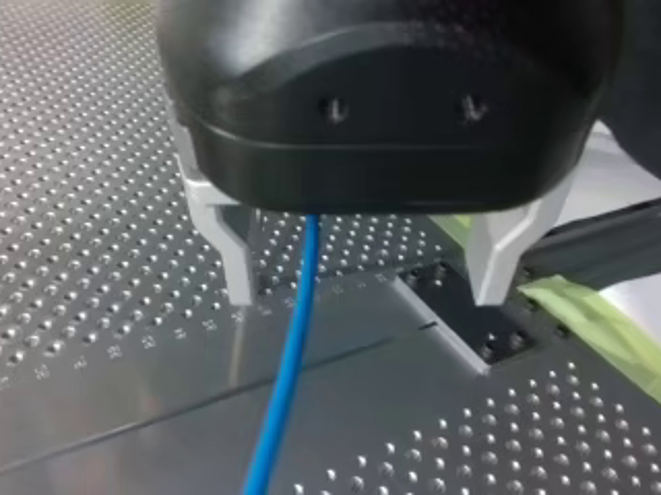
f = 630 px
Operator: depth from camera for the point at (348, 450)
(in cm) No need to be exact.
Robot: 34
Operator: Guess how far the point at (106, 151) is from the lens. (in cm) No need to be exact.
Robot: 54
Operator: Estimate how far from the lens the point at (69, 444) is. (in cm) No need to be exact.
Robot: 31
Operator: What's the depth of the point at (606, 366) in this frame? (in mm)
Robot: 436
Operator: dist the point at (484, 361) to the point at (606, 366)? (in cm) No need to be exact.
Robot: 9
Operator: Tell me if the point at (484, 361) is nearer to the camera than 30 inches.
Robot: Yes.
